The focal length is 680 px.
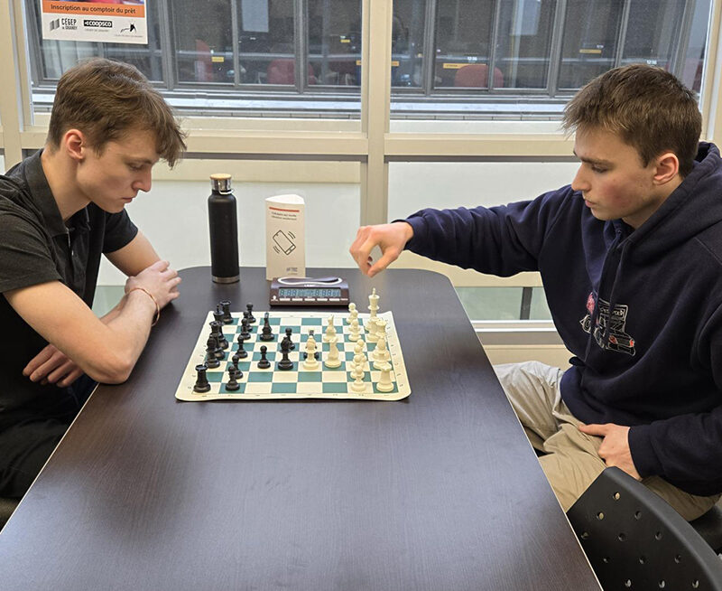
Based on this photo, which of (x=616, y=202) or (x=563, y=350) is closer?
(x=616, y=202)

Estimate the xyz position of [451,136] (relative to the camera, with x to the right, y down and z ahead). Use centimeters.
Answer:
(33, -59, 252)

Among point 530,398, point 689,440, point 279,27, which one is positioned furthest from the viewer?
point 279,27

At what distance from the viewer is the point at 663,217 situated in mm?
1346

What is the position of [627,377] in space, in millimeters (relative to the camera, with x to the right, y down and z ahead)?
(551, 169, 1410)

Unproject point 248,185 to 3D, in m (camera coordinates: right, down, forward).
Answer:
(-0.45, -0.43, 2.71)

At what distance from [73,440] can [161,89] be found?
5.67ft

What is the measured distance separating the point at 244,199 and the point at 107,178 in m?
1.33

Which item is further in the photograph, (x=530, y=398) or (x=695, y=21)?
(x=695, y=21)

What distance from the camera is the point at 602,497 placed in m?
1.02

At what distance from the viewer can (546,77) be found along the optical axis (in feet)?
8.41

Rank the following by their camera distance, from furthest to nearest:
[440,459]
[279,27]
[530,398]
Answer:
[279,27], [530,398], [440,459]

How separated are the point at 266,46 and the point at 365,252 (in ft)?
3.96

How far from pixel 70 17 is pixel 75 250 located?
117 cm

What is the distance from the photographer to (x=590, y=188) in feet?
4.67

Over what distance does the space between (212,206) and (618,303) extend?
1.01 metres

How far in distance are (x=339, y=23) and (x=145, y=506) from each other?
198cm

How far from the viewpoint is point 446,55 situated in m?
2.51

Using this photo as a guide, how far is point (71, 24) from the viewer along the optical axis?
233 cm

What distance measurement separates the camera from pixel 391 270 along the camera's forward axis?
78.1 inches

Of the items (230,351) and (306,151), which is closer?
(230,351)

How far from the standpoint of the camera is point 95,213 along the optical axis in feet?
5.47

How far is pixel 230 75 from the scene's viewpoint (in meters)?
2.49
